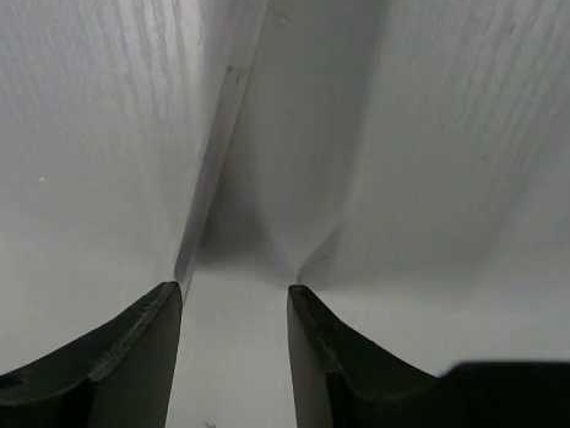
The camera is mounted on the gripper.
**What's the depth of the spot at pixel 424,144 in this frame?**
4.2 inches

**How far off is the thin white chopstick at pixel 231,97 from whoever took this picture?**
4.1 inches

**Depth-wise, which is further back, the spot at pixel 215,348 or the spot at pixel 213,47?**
the spot at pixel 215,348

